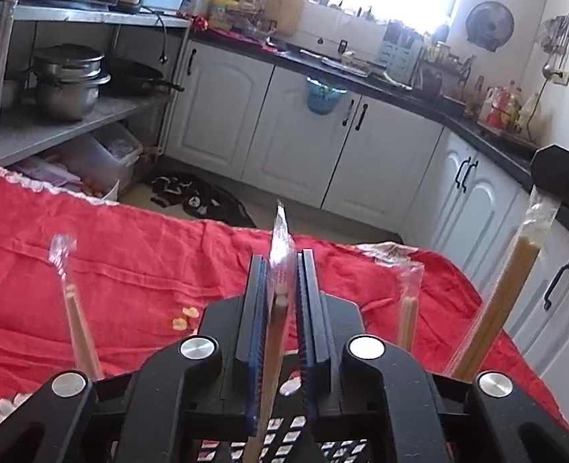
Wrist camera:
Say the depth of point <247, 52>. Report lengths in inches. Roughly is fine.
67 inches
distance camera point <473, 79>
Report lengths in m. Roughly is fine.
2.07 metres
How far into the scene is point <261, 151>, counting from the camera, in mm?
1917 millimetres
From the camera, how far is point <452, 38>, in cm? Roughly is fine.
204 centimetres
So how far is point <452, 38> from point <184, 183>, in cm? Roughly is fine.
169 centimetres
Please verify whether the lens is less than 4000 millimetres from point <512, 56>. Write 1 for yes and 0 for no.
1
